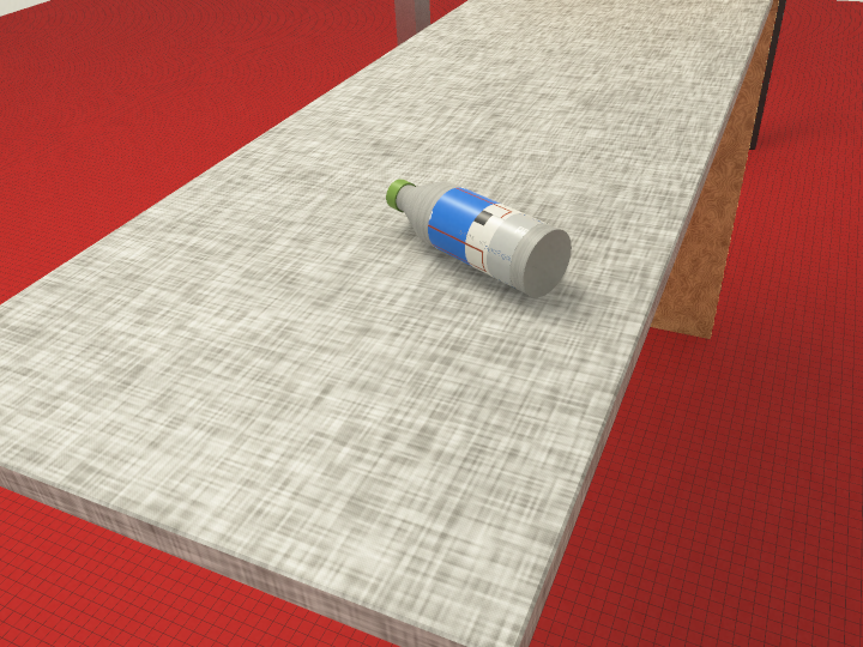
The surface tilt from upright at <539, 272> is 0 degrees.
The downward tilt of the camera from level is 36 degrees.
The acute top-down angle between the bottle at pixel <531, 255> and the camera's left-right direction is 48 degrees.
